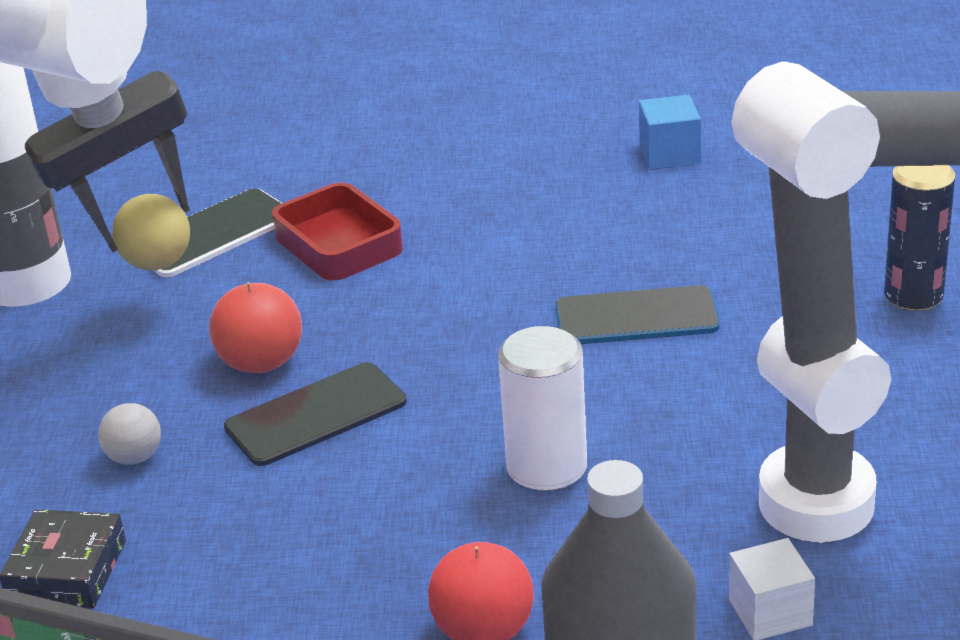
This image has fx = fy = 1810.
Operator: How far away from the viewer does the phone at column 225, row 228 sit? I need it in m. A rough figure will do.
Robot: 1.8 m
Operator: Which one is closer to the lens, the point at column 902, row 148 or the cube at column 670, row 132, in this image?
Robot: The point at column 902, row 148
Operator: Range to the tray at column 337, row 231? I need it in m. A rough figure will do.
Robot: 1.8 m
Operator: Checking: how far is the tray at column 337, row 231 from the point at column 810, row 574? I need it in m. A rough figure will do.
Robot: 0.7 m
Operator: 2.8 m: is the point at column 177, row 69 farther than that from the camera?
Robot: No
